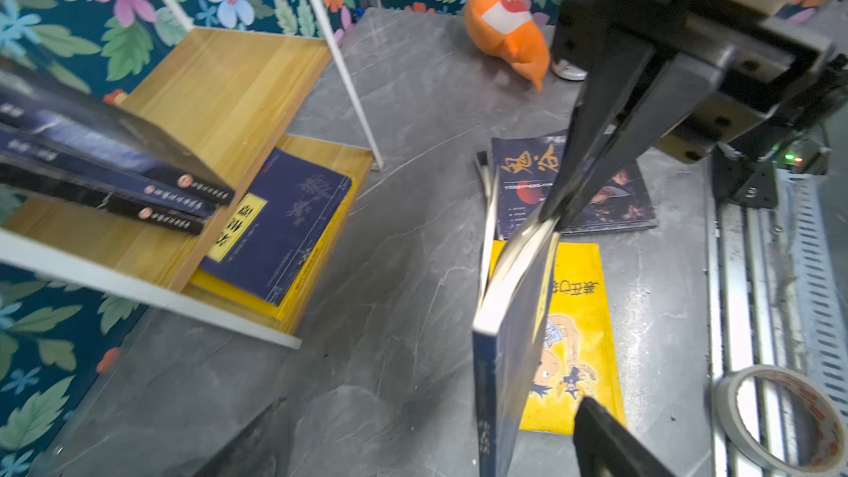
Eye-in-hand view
Input: Treated as a south-up map, would the yellow book at pixel (579,366) lie to the north of the labelled navy book at pixel (140,155)?
Output: yes
Input: Would the labelled navy book at pixel (140,155) need a longer hook than the yellow book at pixel (579,366) to pull it in to the camera?
Output: no
Input: Starting your eye at the yellow book at pixel (579,366) in the image and moving it to the labelled navy book at pixel (140,155), does your gaze move left or right?
Output: left
Input: Which way must the camera pan, right or left, for the labelled navy book at pixel (140,155) to leave the frame without ever passing the middle?
Output: right
